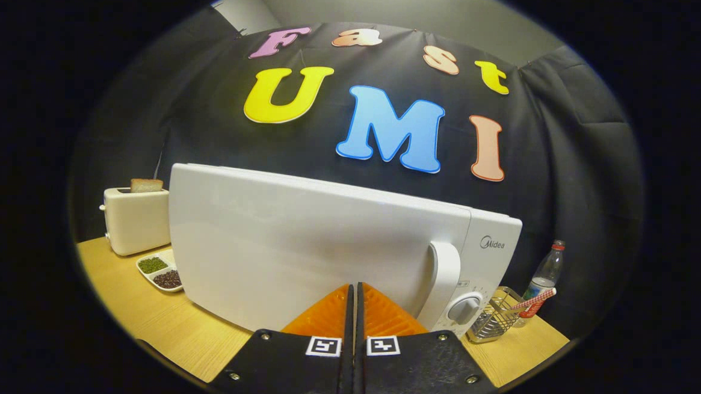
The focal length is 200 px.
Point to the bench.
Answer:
[167,325]

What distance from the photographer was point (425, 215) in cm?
14.2

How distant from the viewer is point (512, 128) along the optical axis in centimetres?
57.4

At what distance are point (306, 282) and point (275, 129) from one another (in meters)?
0.602

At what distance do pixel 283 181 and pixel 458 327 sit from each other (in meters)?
0.247

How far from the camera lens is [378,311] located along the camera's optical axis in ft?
0.330

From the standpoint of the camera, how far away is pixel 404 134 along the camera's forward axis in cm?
58.3

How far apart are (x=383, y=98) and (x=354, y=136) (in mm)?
197

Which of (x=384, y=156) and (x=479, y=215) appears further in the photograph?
(x=384, y=156)

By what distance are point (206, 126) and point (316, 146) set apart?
52.1 centimetres

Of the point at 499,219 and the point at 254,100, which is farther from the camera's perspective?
the point at 254,100

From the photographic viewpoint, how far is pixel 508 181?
560mm

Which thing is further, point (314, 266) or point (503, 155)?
point (503, 155)

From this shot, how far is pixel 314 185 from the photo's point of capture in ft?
0.485

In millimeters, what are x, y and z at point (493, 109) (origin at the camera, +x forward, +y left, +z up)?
(590, -591, 441)

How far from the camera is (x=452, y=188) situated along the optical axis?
570 mm

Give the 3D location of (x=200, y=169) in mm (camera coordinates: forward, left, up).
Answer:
(153, 149, 33)

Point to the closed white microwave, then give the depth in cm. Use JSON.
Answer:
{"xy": [305, 248], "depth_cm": 15.1}

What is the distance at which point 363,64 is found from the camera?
2.005ft

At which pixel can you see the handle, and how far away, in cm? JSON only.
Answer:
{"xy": [441, 281], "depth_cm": 11.4}
